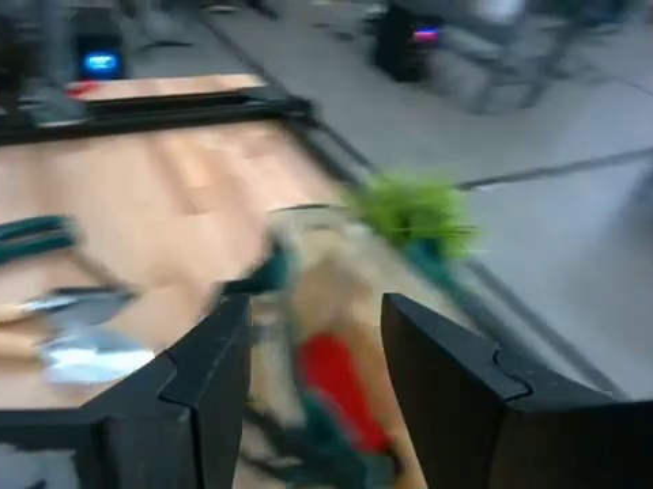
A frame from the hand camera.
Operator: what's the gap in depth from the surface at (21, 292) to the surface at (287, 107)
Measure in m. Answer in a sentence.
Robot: The surface at (287, 107) is 0.33 metres farther back.
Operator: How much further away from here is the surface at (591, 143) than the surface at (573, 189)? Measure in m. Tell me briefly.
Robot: Approximately 0.50 metres.
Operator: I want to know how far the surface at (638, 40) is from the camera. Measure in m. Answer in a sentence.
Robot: It's about 4.95 metres away.
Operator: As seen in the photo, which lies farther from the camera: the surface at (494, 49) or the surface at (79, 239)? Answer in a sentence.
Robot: The surface at (494, 49) is more distant.
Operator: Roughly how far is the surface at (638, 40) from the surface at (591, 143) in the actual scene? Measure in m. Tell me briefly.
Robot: About 2.84 metres.
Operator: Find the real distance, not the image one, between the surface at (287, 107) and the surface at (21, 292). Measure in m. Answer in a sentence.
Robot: It comes to 0.47 metres.
